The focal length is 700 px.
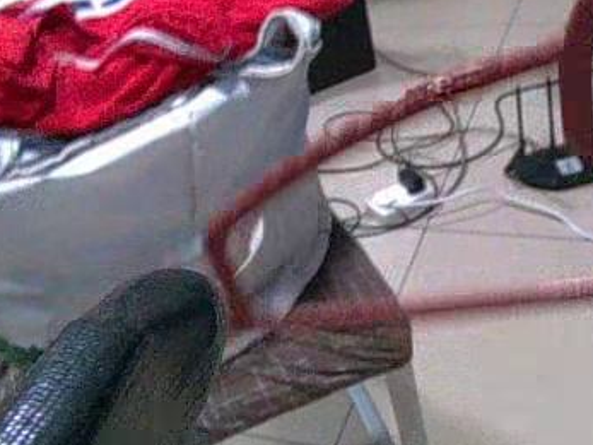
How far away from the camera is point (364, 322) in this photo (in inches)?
26.08

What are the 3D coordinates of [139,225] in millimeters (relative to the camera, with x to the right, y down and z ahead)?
(-116, 2, 536)

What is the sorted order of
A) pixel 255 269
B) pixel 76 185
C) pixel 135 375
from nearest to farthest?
pixel 135 375 → pixel 76 185 → pixel 255 269

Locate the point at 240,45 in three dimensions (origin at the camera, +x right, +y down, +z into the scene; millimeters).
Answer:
(-41, -131, 529)

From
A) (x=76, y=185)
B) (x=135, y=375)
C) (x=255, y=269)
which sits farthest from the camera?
(x=255, y=269)

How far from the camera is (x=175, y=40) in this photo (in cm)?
51.9

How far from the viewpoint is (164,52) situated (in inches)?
20.42

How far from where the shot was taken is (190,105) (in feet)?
1.701

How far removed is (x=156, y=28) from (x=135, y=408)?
1.611 feet

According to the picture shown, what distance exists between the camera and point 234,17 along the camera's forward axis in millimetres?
532

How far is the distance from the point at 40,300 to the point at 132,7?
0.255 meters

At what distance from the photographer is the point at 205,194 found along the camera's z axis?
0.556m

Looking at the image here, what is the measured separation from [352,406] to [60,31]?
742 millimetres

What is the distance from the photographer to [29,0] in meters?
0.604

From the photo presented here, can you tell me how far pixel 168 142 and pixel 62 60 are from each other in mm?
116

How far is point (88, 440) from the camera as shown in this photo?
0.065 metres

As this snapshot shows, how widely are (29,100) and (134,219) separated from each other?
0.351 feet

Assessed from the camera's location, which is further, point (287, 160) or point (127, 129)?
point (287, 160)

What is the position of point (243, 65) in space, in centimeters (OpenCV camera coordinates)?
(-3.9, -11.8, 53.9)

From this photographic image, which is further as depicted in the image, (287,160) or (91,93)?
(287,160)

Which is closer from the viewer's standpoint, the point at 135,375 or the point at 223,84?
the point at 135,375

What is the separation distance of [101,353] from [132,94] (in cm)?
46.4

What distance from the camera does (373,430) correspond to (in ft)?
3.453
